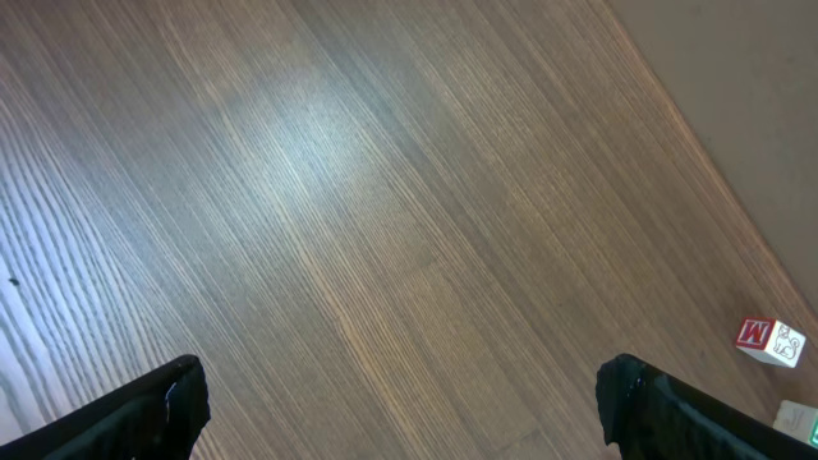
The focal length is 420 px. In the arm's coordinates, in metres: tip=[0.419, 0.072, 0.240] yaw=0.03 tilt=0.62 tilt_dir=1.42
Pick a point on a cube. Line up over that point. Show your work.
Cube: pixel (768, 339)
Spot straight below the gripper: (369, 317)
Gap right in the image ≈ 0.337 m
Gap up in the image ≈ -0.017 m
Image right, in the arm's axes = (cos(yaw), sin(yaw)) = (cos(0.03), sin(0.03)) = (1.000, 0.030)
Image up, in the arm's axes = (-sin(yaw), cos(yaw)) = (-0.030, 1.000)
Move = gap right × image right + gap up × image up = 0.337 × (1.000, 0.030) + (-0.017) × (-0.030, 1.000) = (0.338, -0.007) m
Goal = tip + move = (0.419, 0.072) + (0.338, -0.007) = (0.757, 0.065) m
Length of the move = √(0.338² + (-0.007)²) = 0.338 m
Lined up already (within 0.02 m)? 0.338 ≥ 0.02, so no
